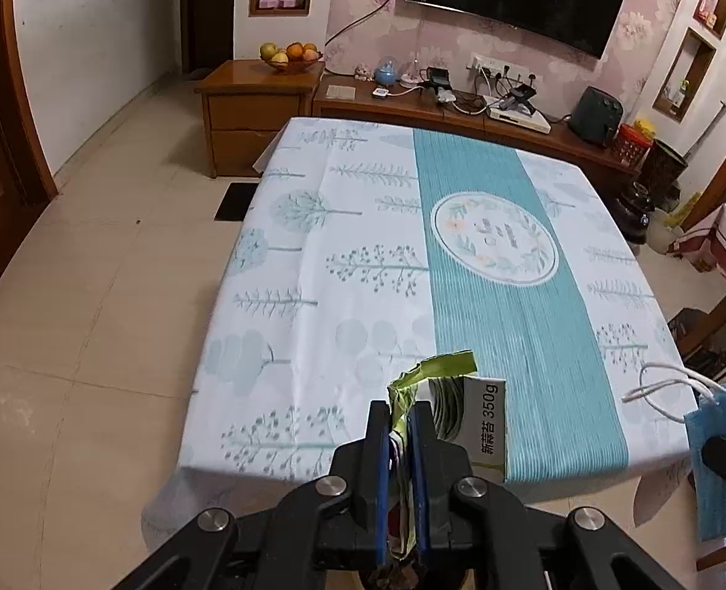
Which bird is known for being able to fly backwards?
The hummingbird
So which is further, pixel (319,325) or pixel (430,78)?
Pixel (430,78).
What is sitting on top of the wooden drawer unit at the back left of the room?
A bowl of fruit
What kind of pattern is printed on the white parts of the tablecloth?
Pale blue-green trees and plants
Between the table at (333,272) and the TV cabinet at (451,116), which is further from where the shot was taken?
The TV cabinet.
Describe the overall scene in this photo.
A dark gripper reaches toward a table covered with a white and teal cloth in a home with a tiled floor, holding a crumpled green and white packet. Behind the table, a low wooden cabinet holds cables and small devices beneath a wall-mounted screen. A wooden drawer unit stands at the back left, and various containers are gathered at the right.
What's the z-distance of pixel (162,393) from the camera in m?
0.98 meters.
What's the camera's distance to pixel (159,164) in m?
1.72 meters.
